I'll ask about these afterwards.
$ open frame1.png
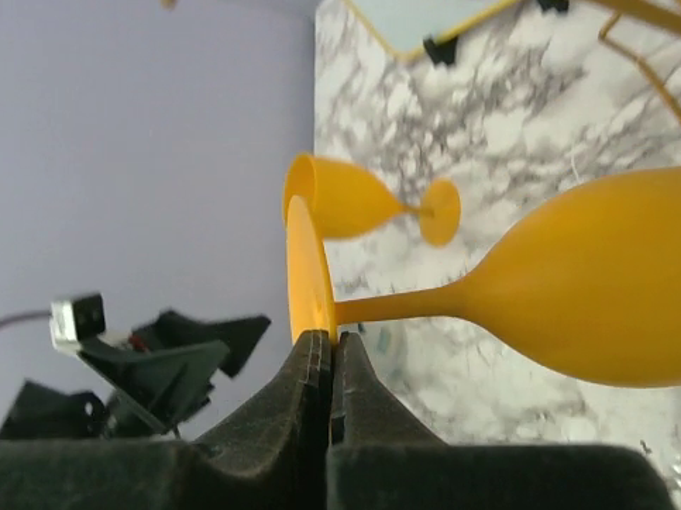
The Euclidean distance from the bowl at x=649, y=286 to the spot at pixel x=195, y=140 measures 0.845 metres.
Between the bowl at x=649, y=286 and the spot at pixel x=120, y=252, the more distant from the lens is the spot at pixel x=120, y=252.
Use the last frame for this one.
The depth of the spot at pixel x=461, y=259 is 0.567 metres.
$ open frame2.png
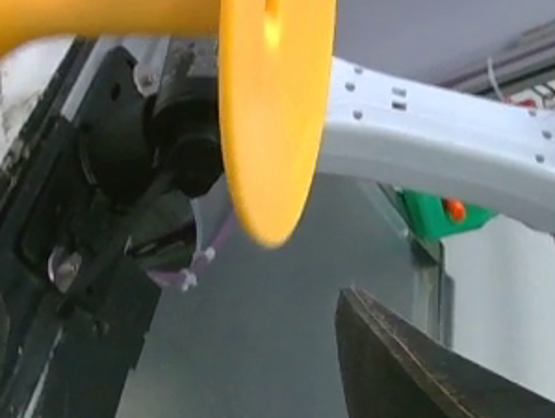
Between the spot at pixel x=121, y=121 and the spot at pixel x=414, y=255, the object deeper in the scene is the spot at pixel x=414, y=255.
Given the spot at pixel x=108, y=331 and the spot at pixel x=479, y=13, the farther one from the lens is the spot at pixel x=479, y=13.
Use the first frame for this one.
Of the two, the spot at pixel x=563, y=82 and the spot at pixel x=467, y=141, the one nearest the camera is the spot at pixel x=563, y=82.
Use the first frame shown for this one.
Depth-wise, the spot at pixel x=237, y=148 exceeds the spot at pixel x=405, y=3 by 0.364 metres.
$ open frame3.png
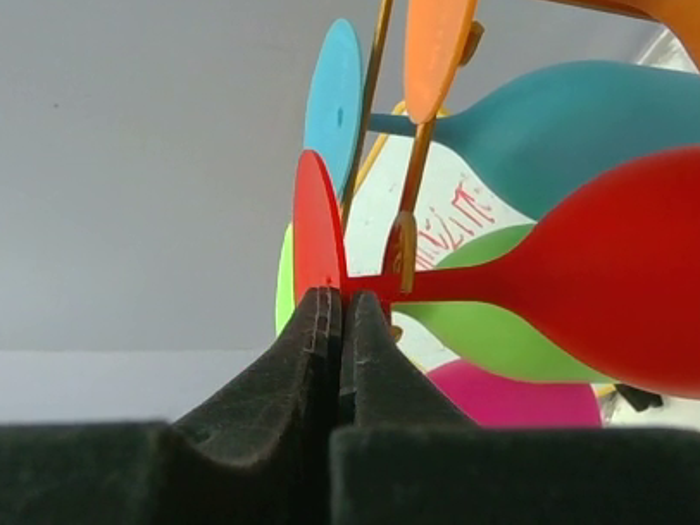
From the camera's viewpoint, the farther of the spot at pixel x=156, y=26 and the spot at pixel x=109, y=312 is the spot at pixel x=109, y=312.
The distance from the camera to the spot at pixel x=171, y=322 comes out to 0.971 metres.
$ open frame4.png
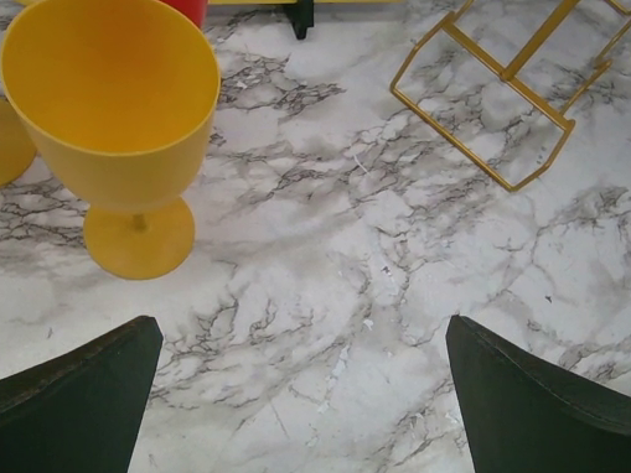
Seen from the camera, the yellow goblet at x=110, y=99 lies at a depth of 0.257 metres.
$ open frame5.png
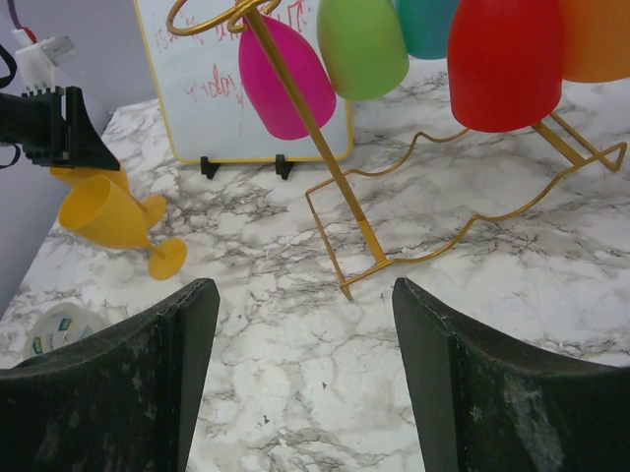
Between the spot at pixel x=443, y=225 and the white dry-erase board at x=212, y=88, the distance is 0.410 metres.
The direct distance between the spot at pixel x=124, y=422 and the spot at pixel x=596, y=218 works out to 0.487 metres.
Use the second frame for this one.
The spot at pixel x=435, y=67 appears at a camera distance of 0.778 metres.
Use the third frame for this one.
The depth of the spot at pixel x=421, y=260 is 0.596 metres.
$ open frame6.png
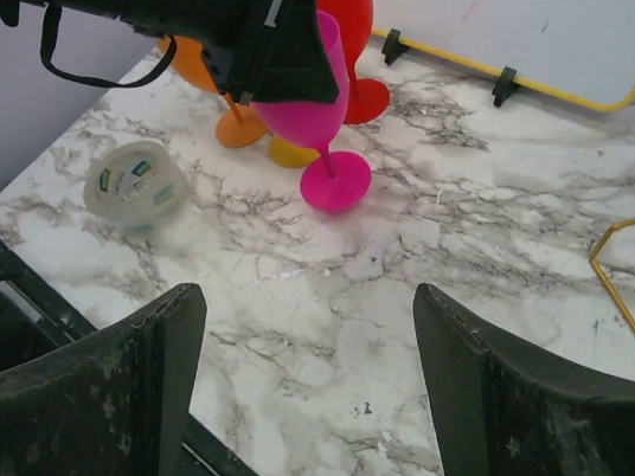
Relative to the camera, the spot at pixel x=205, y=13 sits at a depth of 0.236 metres.
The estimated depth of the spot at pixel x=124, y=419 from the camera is 0.093 metres.
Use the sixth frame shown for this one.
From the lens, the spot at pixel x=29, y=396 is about 0.066 metres away.
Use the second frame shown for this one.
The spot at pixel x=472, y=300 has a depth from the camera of 2.797 metres.
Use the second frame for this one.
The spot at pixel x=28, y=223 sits 0.413 metres from the camera.
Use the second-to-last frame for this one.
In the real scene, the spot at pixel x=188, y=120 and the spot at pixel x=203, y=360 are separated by 0.602 metres, point to point.
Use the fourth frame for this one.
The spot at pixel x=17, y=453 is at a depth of 0.079 metres.
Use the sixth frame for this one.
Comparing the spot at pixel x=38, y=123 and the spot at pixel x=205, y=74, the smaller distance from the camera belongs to the spot at pixel x=205, y=74.
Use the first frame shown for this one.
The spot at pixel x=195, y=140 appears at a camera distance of 0.902 metres.
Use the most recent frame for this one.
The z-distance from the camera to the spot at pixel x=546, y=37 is 0.454 metres.
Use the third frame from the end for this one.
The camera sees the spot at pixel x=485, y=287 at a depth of 0.404 metres.
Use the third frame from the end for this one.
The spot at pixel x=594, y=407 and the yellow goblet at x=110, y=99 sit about 0.256 metres from each other.
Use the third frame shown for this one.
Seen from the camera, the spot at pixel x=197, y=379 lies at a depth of 1.064 metres.
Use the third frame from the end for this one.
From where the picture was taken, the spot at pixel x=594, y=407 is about 0.076 metres away.
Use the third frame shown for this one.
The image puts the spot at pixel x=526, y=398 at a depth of 0.344 metres.
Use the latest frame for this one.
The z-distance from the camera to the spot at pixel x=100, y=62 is 0.723 metres.
